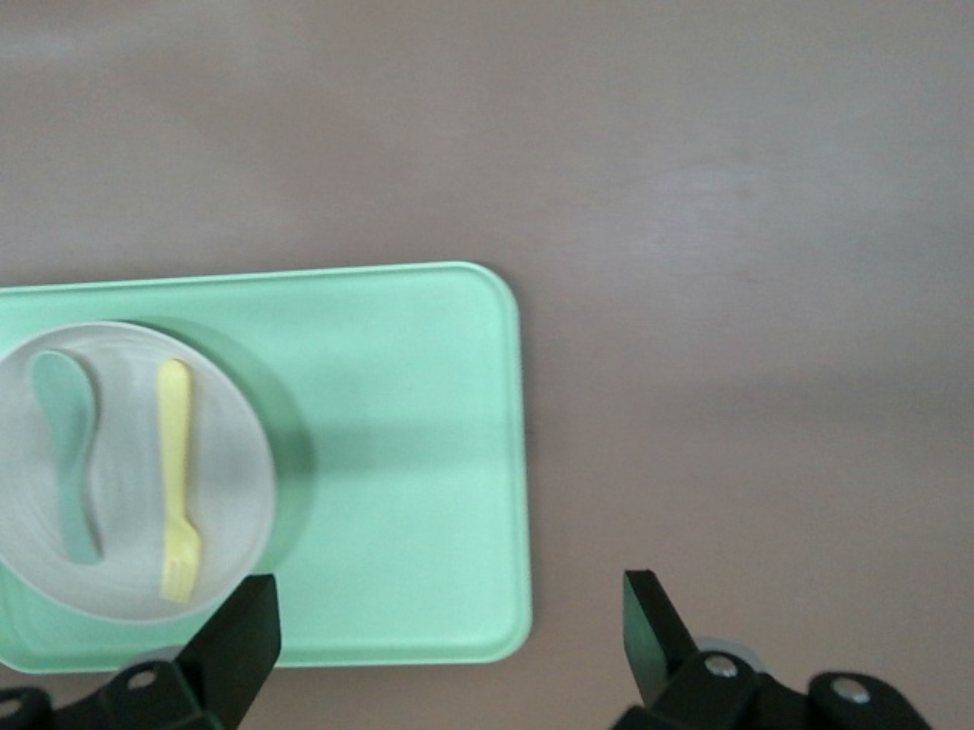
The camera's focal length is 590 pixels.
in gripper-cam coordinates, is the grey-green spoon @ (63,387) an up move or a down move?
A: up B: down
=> A
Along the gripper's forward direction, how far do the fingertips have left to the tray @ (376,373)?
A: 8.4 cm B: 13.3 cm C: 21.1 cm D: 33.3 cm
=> C
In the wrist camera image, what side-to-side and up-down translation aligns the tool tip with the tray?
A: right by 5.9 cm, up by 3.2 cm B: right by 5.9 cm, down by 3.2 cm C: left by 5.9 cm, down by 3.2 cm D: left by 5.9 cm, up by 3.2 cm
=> D
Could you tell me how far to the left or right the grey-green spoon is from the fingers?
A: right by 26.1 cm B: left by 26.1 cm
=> B
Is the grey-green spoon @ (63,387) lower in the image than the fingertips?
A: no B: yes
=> A
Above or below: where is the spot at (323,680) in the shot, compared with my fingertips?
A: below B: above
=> A
